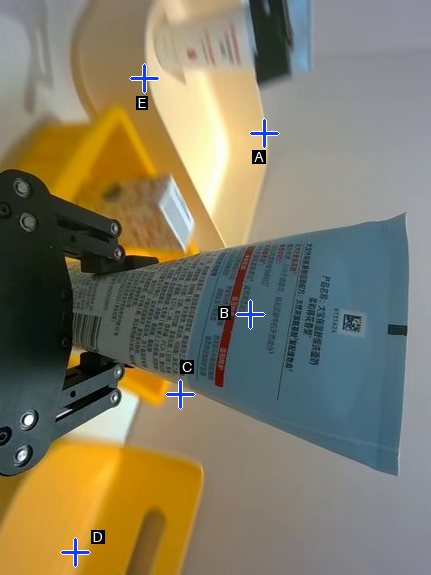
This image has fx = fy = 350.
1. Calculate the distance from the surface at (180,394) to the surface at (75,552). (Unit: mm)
The distance is about 206mm.
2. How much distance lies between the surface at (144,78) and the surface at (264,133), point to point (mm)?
Around 364mm.
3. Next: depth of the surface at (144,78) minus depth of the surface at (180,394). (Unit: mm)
Close to -199mm.
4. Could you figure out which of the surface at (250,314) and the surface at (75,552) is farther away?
I think the surface at (75,552).
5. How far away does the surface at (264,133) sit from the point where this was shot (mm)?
The surface at (264,133) sits about 599mm away.
